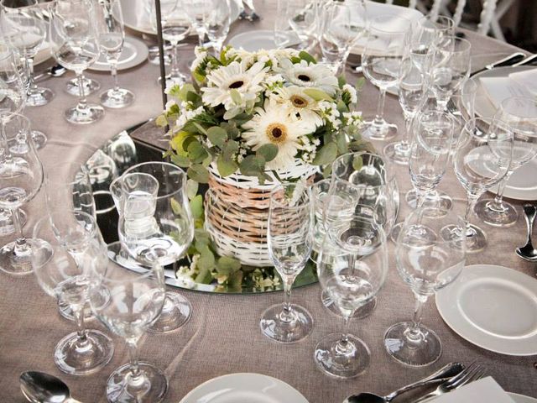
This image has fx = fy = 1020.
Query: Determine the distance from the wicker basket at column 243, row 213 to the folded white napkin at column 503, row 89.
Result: 1.9 feet
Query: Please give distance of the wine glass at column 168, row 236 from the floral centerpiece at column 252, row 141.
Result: 0.5 feet
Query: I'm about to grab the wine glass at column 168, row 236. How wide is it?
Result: 0.3 feet
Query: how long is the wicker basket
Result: 0.5 feet
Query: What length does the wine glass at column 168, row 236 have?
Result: 0.7 feet
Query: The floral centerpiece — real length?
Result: 1.1 feet
